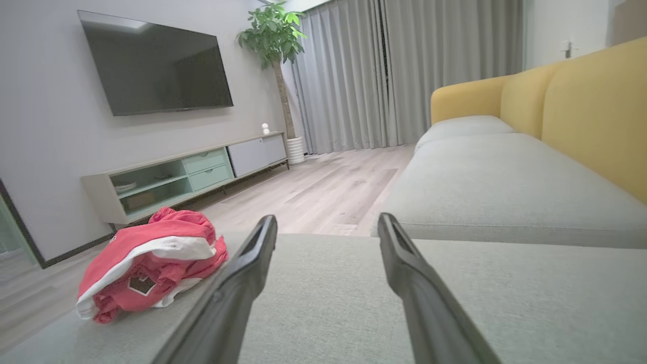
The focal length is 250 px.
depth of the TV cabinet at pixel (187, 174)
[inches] The depth is 79 in.
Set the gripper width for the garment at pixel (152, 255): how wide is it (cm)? I'd say 14 cm.
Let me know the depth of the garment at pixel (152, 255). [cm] It's about 33 cm away.
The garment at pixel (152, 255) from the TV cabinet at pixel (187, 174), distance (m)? It's about 1.92 m.
